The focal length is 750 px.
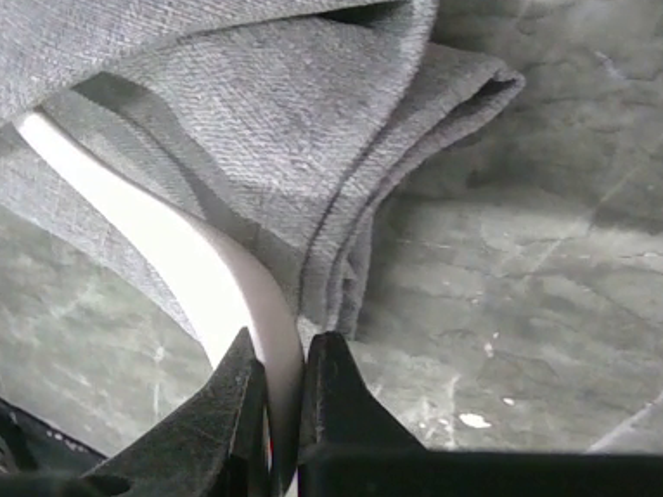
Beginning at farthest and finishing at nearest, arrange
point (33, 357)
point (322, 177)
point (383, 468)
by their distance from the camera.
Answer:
point (33, 357) → point (322, 177) → point (383, 468)

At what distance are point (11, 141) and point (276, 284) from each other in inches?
4.06

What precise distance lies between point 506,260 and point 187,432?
102mm

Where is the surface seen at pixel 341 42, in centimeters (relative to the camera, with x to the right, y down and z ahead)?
(0.2, -3.8, 13.8)

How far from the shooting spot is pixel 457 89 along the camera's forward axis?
132 millimetres

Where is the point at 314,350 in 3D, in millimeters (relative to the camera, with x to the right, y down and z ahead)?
(-3, 17, 125)

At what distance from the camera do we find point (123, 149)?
0.570ft

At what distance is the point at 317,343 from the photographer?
129 millimetres

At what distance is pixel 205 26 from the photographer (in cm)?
14.0

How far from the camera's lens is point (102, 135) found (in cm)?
17.6

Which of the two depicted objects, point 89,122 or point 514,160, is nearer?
point 514,160

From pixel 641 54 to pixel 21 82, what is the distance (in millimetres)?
129

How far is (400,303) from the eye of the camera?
19.7 centimetres

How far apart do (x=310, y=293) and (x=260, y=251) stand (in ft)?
0.044

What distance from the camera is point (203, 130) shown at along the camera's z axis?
0.147m

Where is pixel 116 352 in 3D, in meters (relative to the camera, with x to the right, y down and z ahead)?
(-0.083, 0.040, 0.289)

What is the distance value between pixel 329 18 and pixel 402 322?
0.291 ft

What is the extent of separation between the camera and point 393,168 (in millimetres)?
137

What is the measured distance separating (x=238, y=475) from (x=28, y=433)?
34.6 cm

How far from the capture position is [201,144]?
0.149 metres

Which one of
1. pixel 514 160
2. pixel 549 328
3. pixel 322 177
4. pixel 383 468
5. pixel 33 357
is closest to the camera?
pixel 383 468

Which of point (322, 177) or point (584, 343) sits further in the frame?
point (584, 343)
